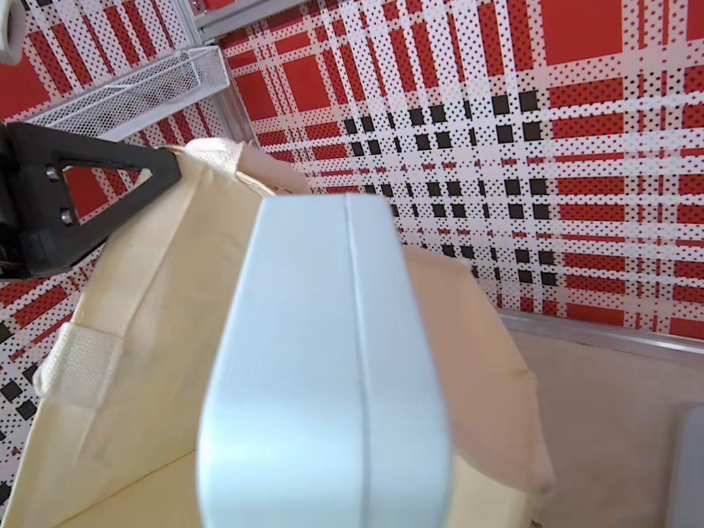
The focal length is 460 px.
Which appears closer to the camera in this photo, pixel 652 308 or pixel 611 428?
pixel 611 428

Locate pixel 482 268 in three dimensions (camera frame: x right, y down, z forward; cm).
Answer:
(19.1, 0.7, 70.7)

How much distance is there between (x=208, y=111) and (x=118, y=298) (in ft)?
1.889

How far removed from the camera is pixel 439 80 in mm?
579

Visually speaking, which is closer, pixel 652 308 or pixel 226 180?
pixel 226 180

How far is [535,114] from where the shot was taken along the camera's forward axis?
0.542m

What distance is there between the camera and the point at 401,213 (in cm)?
73.2

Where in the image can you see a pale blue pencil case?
[320, 407]

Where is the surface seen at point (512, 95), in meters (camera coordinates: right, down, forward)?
(0.178, -0.177, 0.544)

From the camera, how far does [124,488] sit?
0.278m

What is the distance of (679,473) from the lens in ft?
1.371

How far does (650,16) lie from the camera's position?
44.0 cm

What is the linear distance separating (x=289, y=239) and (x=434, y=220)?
2.098ft

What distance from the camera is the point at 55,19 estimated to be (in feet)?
1.893

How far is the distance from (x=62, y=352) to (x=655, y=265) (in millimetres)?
607

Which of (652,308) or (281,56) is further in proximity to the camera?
(281,56)

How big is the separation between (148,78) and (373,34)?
0.315 meters

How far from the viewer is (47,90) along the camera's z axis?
0.577 meters
